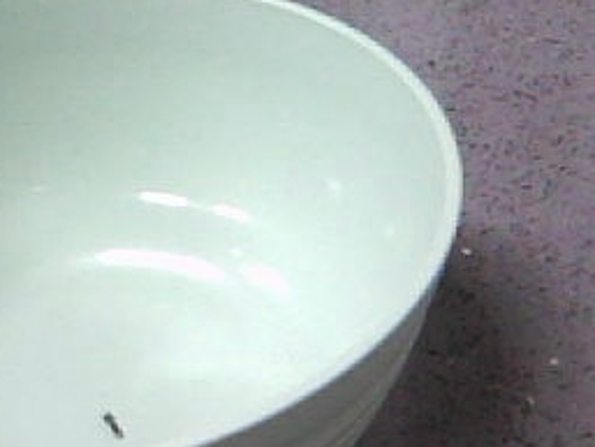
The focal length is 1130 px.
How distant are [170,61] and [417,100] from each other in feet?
0.306

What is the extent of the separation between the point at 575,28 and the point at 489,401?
0.232 m

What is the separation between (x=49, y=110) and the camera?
35.7 cm

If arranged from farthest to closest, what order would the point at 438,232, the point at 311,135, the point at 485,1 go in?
1. the point at 485,1
2. the point at 311,135
3. the point at 438,232

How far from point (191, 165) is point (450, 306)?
9.6 cm

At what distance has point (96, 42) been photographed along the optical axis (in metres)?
0.350

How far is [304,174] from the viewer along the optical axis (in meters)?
0.340

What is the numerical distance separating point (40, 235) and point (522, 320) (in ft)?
0.514

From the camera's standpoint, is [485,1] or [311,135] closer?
[311,135]

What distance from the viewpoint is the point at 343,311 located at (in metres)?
0.321

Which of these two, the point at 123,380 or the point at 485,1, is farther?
the point at 485,1

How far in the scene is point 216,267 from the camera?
358mm

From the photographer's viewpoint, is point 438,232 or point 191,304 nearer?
point 438,232

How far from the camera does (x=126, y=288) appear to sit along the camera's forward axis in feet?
1.174

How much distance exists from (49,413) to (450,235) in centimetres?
13.9

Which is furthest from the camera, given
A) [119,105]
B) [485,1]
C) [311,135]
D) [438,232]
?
[485,1]

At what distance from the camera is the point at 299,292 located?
0.341m

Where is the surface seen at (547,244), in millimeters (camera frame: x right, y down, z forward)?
(85, 7, 397)

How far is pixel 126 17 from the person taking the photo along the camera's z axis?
13.65 inches

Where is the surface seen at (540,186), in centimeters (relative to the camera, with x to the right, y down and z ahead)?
(8.8, -1.3, 42.4)

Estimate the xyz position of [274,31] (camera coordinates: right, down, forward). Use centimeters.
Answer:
(-0.7, -5.6, 33.3)

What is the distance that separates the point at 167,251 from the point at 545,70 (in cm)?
20.5

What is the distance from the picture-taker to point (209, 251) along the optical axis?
36.0cm
